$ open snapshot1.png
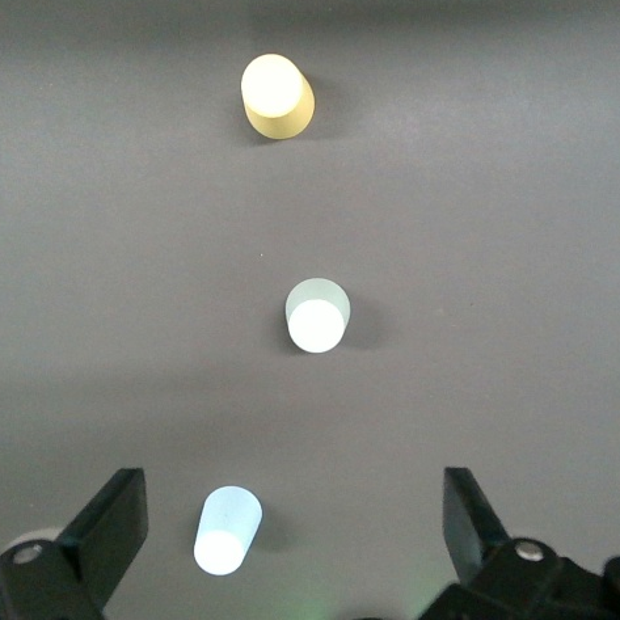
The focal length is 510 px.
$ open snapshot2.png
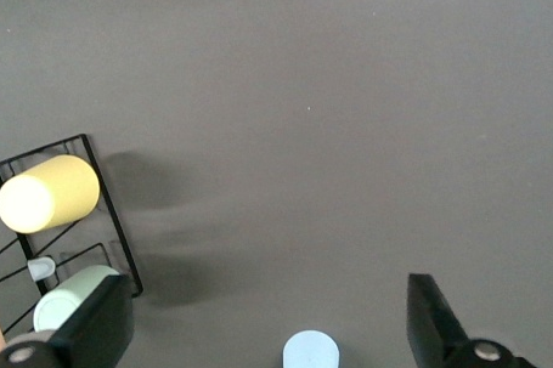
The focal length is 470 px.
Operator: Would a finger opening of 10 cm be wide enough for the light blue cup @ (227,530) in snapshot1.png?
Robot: yes
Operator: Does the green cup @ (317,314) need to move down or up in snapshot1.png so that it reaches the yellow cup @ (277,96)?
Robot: up
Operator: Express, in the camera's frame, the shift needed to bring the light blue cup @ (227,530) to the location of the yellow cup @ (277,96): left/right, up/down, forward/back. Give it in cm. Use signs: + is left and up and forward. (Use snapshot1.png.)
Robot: (-6.5, 45.3, -10.4)
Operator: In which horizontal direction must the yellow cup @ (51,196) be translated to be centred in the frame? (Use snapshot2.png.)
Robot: right
